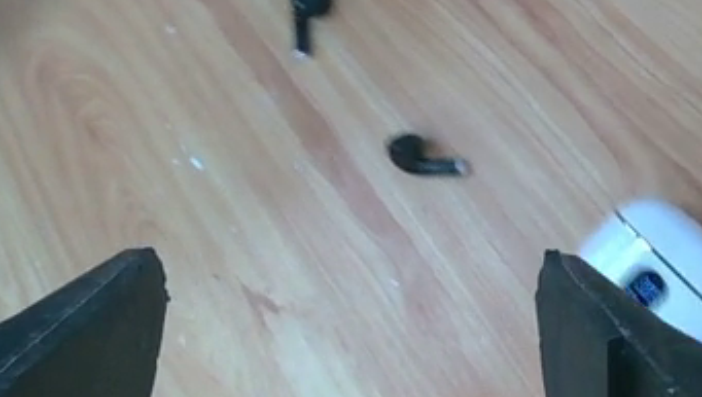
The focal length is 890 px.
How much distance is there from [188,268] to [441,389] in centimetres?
13.3

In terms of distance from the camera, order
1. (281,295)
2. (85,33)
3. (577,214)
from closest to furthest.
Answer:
(577,214) < (281,295) < (85,33)

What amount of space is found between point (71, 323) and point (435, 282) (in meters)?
0.239

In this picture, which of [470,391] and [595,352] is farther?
[470,391]

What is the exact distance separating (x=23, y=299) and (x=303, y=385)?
172mm

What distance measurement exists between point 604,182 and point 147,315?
21.2 centimetres

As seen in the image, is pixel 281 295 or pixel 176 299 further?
pixel 176 299

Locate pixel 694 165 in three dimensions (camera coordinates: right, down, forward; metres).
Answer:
(0.117, -0.011, 0.298)

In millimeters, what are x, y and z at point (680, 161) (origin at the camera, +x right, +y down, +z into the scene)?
(114, -13, 301)

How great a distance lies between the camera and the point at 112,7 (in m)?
0.451

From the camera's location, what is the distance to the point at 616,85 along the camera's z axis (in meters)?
0.315

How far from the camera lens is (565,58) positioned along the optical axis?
1.072 ft

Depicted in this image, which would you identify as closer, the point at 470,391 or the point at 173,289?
the point at 470,391

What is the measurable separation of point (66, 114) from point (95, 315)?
0.359 metres

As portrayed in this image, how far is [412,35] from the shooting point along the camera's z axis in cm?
36.1

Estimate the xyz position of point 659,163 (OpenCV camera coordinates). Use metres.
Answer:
(0.107, -0.012, 0.304)

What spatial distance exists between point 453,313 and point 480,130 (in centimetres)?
7.1

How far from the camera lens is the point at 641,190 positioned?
0.306m

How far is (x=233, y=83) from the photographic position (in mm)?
404

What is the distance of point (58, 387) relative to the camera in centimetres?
10.6

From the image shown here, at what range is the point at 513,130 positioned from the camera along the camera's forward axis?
33.3cm

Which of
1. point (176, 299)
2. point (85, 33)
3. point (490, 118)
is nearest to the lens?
point (490, 118)

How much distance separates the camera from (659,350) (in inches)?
3.76
